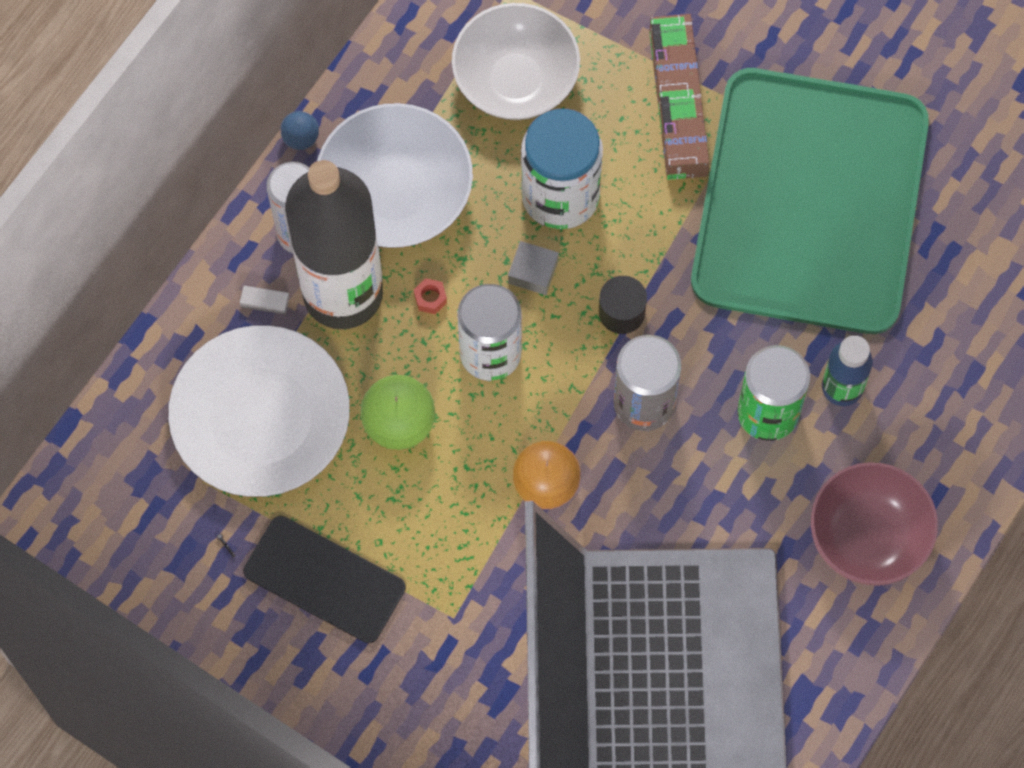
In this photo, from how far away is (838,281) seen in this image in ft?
9.714

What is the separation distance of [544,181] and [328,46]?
557 mm

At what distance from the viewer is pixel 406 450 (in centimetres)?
290.0

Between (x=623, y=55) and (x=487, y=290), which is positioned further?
(x=623, y=55)

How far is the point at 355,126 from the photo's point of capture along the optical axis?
2.989 m

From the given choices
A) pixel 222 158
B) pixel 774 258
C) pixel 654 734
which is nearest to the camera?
pixel 654 734

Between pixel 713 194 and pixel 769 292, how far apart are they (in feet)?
0.425

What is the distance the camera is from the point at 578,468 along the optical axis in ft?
9.331

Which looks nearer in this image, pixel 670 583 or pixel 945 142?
pixel 670 583

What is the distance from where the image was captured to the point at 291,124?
2.984 m

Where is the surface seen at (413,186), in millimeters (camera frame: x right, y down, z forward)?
(-108, -217, 2999)

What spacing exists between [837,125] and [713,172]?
0.152 metres

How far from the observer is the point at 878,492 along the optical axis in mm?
2869

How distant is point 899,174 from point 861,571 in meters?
0.460

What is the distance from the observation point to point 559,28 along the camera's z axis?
3.030m

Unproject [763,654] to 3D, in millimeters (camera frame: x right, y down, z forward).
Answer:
(259, 279, 2811)

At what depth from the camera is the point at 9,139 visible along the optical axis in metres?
3.881
